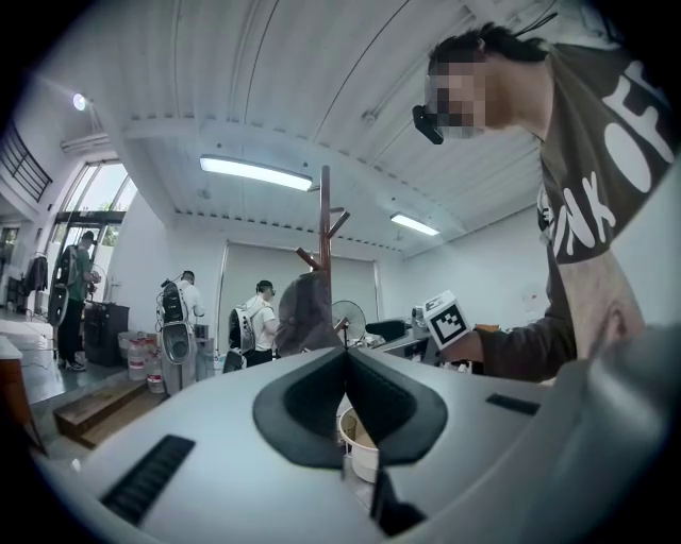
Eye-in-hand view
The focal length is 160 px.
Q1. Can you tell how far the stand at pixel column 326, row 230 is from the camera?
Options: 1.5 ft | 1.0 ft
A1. 1.5 ft

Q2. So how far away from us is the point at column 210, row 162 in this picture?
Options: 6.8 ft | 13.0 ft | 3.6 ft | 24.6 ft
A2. 3.6 ft

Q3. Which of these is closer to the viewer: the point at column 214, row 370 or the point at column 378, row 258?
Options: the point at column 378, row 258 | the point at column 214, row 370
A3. the point at column 214, row 370

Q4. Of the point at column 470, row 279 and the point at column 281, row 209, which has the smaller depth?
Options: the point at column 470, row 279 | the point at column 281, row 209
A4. the point at column 281, row 209

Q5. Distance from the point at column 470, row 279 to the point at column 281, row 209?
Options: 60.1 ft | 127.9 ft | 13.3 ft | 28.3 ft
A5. 13.3 ft

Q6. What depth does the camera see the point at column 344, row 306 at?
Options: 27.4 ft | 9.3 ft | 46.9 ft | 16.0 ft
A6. 9.3 ft

